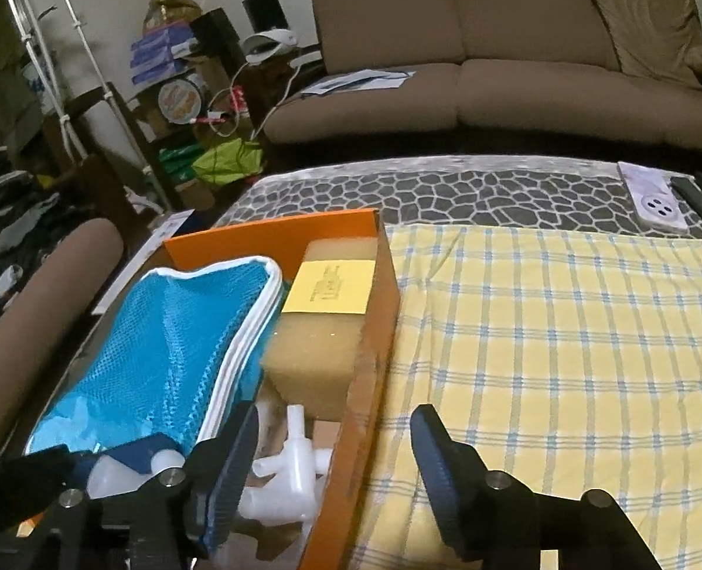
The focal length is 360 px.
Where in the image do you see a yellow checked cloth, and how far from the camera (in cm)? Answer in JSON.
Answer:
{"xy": [578, 365], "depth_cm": 22.8}

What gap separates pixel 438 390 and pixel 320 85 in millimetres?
1145

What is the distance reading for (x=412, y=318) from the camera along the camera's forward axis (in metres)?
0.298

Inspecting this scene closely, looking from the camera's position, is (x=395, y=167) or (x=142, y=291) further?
(x=395, y=167)

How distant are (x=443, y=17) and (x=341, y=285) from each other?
4.591 feet

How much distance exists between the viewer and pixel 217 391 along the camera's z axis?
0.585ft

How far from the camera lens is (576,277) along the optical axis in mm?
288

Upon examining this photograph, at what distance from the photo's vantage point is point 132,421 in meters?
0.179

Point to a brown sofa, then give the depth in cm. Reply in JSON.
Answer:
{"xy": [490, 61], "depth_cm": 103.7}

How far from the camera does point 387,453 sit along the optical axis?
0.709ft

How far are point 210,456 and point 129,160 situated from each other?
67.71 inches

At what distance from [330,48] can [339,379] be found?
1.543 m

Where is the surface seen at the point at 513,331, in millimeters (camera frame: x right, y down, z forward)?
(131, 35, 267)

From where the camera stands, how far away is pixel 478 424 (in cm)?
21.9

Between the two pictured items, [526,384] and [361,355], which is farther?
[526,384]

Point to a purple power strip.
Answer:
[657, 204]

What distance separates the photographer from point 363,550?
0.169 m

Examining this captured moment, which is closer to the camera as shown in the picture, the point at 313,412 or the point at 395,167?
the point at 313,412

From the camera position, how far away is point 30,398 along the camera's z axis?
0.545 meters

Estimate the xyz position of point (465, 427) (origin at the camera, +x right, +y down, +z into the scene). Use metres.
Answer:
(0.078, 0.094, 0.220)
